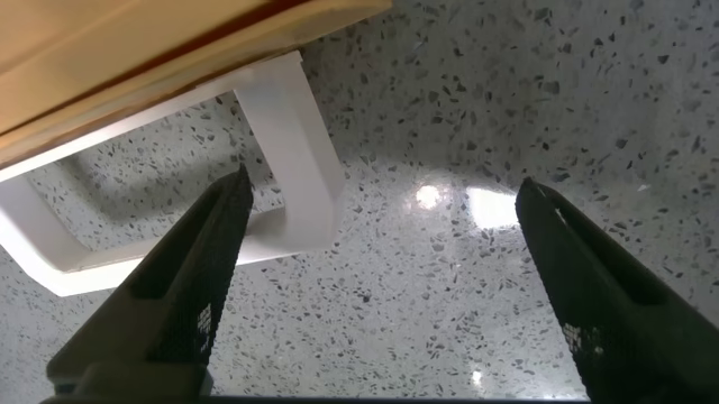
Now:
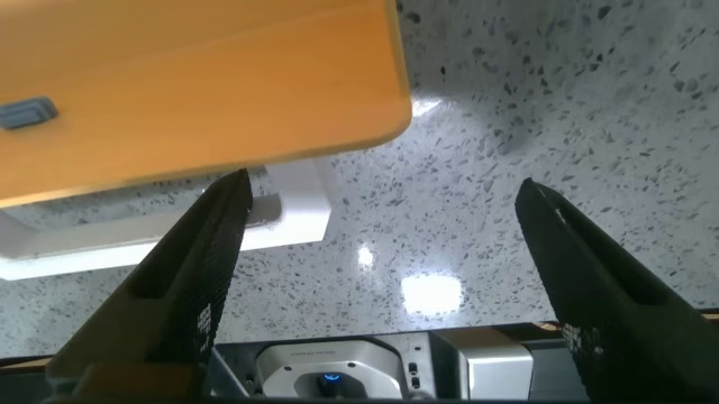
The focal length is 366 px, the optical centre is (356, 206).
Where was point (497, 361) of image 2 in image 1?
out of view
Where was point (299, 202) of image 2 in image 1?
moved
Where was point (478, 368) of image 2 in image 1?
out of view
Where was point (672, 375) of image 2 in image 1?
on the gripper
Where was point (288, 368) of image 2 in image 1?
out of view
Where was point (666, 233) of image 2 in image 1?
out of view
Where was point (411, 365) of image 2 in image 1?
out of view
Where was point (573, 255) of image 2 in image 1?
on the gripper
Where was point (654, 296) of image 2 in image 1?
on the gripper
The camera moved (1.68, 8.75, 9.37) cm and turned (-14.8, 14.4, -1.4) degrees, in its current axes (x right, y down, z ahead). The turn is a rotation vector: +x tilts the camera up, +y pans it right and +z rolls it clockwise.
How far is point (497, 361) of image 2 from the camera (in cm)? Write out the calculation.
Match in image 1: out of view, so can't triangulate
Depth: about 29.6 cm
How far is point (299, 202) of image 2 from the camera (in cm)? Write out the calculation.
Match in image 1: it moved, so can't triangulate
Depth: about 11.3 cm
